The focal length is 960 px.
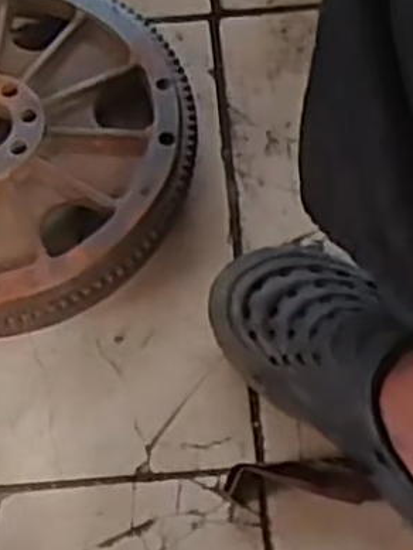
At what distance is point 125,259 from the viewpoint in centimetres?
67.6

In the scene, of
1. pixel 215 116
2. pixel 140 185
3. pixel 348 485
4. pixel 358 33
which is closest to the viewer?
pixel 358 33

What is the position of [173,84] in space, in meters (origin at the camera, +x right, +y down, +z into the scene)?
(-0.025, -0.144, 0.737)

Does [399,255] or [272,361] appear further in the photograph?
[272,361]

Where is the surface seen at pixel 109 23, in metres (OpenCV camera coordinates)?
(-0.077, -0.198, 0.767)

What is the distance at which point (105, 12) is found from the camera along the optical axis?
0.77m

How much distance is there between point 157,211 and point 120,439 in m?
0.17

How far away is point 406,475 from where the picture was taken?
0.59 m

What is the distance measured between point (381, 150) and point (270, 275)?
18.7cm

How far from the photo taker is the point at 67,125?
28.81 inches

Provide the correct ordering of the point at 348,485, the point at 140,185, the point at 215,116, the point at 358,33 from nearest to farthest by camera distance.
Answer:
the point at 358,33, the point at 348,485, the point at 140,185, the point at 215,116

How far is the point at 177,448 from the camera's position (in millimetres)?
656

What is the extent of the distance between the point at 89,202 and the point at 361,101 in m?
0.27

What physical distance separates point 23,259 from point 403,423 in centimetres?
28.7

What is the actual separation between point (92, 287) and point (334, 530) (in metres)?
0.23

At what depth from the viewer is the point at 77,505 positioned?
633mm

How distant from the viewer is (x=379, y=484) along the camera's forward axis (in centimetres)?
62.2

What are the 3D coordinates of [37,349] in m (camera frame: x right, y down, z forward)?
(-0.121, 0.054, 0.683)

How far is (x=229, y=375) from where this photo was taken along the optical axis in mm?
677

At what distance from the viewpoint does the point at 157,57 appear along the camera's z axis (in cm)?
75.8

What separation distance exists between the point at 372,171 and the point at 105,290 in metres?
0.24

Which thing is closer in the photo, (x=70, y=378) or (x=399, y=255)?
(x=399, y=255)

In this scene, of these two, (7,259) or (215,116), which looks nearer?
(7,259)
